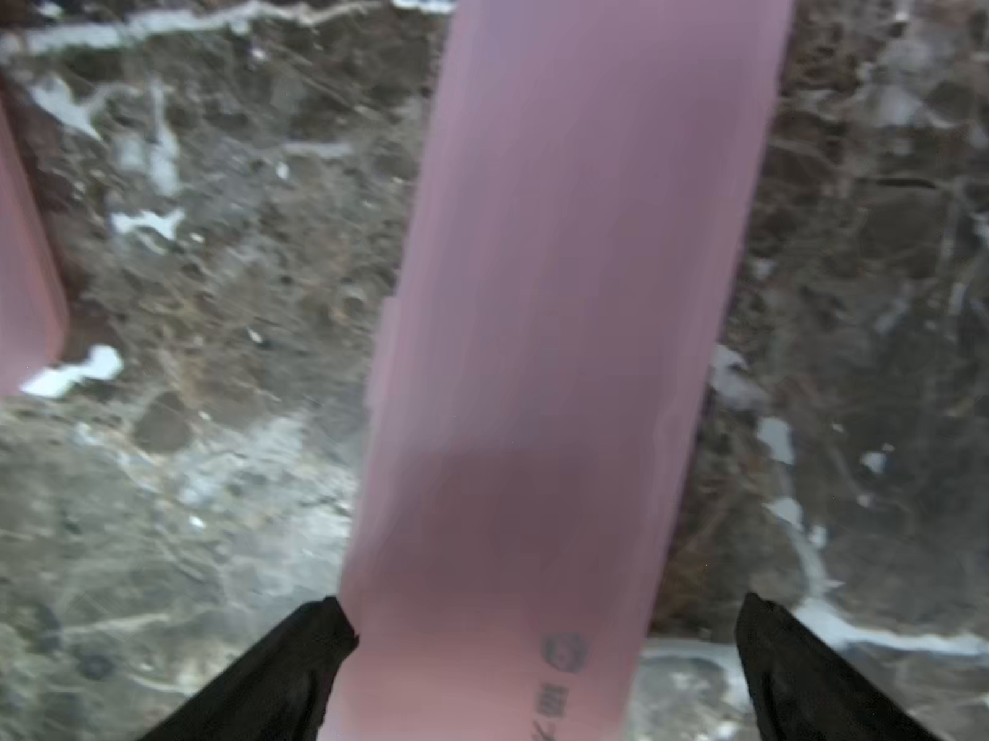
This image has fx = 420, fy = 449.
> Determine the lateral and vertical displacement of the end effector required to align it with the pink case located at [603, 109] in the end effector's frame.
right 1.7cm and up 9.8cm
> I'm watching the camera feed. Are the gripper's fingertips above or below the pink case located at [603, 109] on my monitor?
below
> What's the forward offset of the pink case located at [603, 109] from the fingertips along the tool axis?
6.4cm
